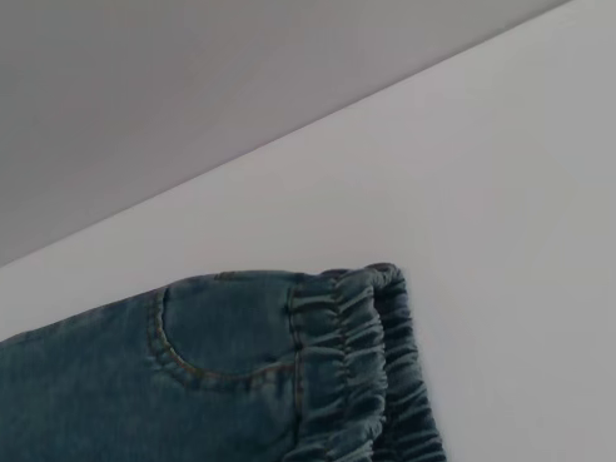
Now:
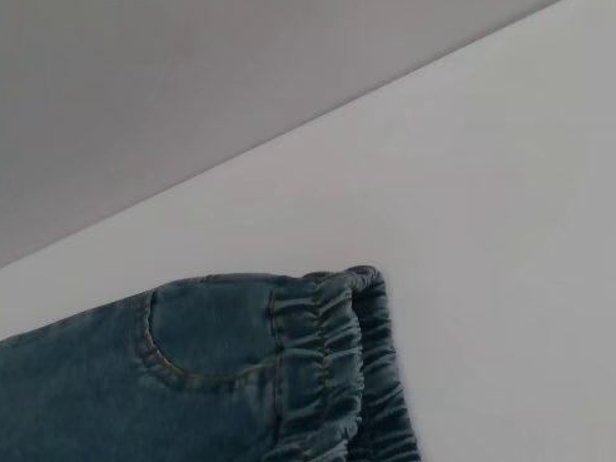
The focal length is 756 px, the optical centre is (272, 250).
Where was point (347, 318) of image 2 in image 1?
[369, 316]
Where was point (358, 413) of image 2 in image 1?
[382, 413]
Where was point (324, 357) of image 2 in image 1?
[346, 355]
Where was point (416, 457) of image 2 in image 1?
[442, 458]
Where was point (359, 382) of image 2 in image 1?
[383, 381]
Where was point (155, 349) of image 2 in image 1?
[169, 347]
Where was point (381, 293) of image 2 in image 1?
[401, 291]
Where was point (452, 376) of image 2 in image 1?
[477, 375]
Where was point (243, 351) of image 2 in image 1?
[260, 349]
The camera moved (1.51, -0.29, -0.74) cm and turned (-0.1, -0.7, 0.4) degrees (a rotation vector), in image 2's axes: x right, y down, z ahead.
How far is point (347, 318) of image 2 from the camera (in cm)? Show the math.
Match in image 1: (369, 316)
Lens distortion: small
Without the rotation = (369, 316) rotated by (0.1, 0.7, -0.4) degrees = (379, 314)
Parallax in x = 379 - 347 = 32 px
Pixels from centre = 379 - 272 = 107 px
Depth = (focal length · move right - pixels from centre · move ahead) / parallax = (756 · 1.51 - 107 · (-0.74)) / 32 = (1141.56 - (-79.18)) / 32 = 1220.74 / 32 = 38.1 cm
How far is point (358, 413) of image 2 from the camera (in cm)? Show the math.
Match in image 1: (382, 413)
Lens distortion: small
Without the rotation = (382, 413) rotated by (0.1, 0.7, -0.4) degrees = (393, 411)
Parallax in x = 393 - 358 = 35 px
Pixels from centre = 393 - 272 = 121 px
Depth = (focal length · move right - pixels from centre · move ahead) / parallax = (756 · 1.51 - 121 · (-0.74)) / 35 = (1141.56 - (-89.54)) / 35 = 1231.1 / 35 = 35.2 cm
